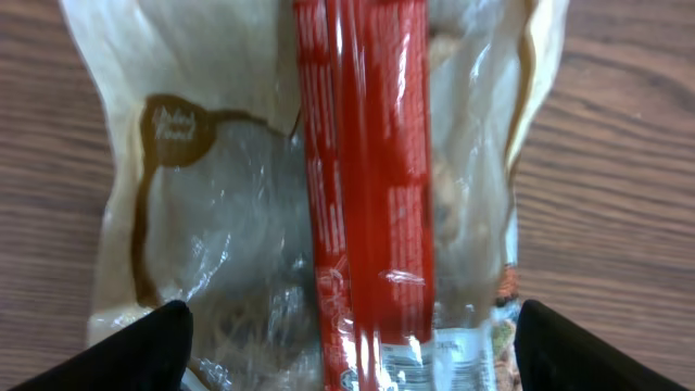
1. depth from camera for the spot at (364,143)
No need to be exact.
approx. 8 cm
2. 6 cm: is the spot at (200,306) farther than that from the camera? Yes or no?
yes
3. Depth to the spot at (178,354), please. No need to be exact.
approx. 9 cm
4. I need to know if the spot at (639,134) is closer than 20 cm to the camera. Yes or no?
yes
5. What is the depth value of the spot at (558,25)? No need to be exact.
approx. 11 cm
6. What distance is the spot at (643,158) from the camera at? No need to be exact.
approx. 13 cm
